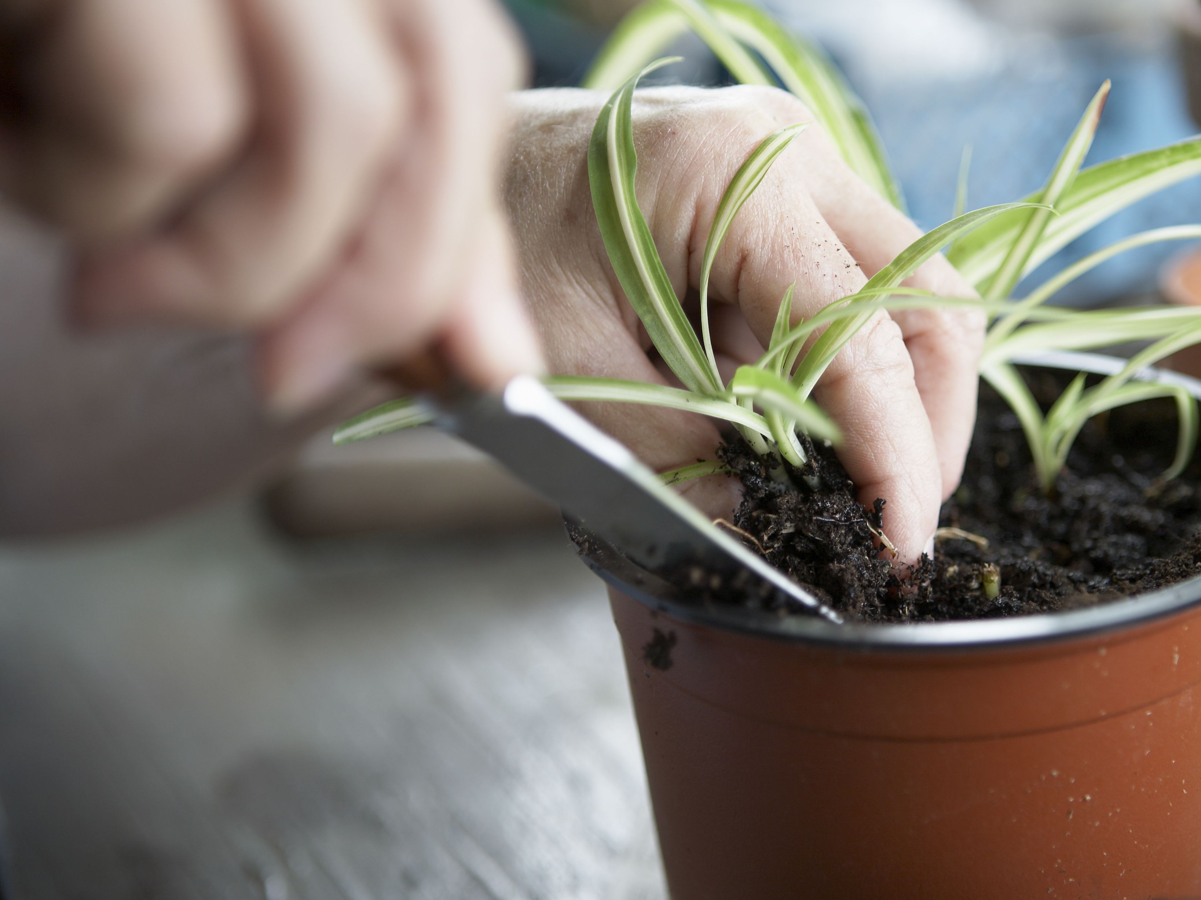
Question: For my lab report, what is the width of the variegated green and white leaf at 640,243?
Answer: roughly 0.9 cm

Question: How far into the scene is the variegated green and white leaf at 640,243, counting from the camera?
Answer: roughly 28.0 cm

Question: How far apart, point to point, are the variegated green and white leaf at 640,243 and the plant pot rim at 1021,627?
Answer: roughly 10.7 cm

